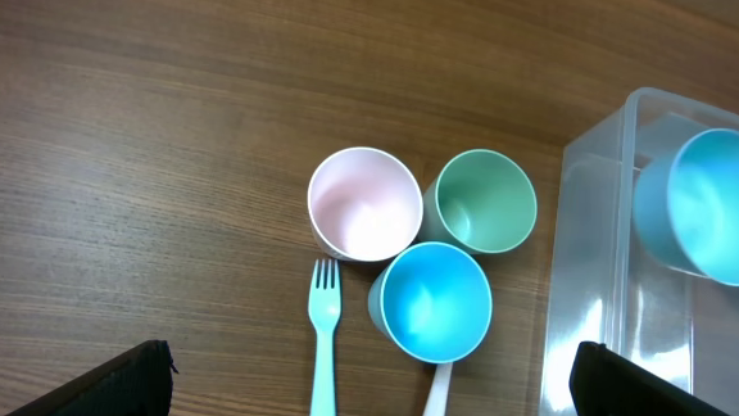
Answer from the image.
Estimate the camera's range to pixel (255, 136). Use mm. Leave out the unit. 354
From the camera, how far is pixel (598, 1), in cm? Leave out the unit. 48.3
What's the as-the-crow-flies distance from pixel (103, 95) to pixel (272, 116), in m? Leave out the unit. 0.133
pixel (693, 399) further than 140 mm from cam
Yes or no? no
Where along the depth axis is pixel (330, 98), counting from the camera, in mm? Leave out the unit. 377
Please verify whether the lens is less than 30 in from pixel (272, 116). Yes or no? yes
